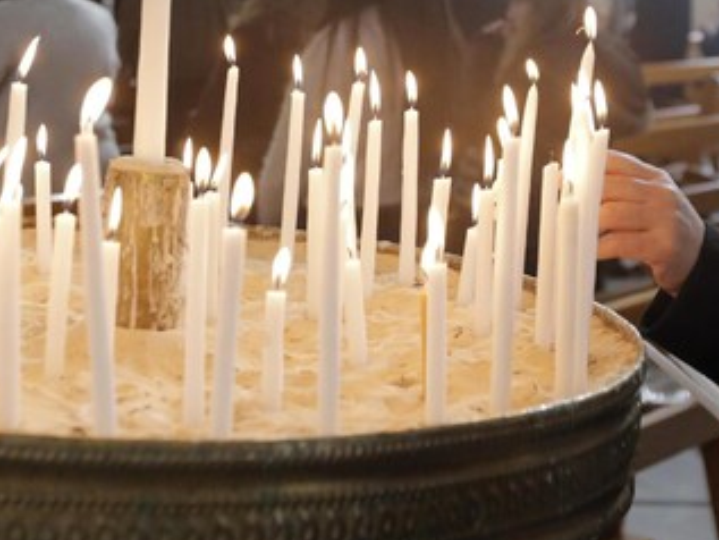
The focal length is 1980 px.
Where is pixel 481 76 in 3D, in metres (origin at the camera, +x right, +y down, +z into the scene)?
(0.37, -0.59, 6.06)

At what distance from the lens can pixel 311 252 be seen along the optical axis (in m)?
1.77

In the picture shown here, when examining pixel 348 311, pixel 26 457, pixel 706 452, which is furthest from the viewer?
pixel 706 452

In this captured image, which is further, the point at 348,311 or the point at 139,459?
the point at 348,311

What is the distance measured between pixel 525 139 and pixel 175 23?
21.0 ft

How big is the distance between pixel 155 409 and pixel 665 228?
0.51m

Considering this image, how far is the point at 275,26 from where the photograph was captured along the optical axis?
196 inches

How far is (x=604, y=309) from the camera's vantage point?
1.78 meters

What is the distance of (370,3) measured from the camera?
447 centimetres

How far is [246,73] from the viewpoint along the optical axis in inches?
200

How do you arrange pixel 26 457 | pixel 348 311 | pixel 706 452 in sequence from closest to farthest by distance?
pixel 26 457
pixel 348 311
pixel 706 452

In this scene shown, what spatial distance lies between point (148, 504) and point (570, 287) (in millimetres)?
403

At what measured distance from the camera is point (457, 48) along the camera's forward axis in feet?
15.0

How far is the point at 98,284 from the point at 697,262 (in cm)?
62

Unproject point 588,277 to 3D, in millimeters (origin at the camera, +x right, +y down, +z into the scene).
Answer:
(169, 6, 1469)

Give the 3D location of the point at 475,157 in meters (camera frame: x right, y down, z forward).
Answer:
(0.33, -0.32, 5.66)

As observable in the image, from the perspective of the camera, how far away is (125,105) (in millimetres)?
7734

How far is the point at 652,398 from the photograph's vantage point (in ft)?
14.7

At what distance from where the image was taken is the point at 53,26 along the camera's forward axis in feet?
16.3

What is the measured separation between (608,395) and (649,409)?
3.06 meters

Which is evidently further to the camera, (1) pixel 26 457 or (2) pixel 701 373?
(2) pixel 701 373

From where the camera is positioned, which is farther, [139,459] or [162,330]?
[162,330]

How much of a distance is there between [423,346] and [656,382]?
359 cm
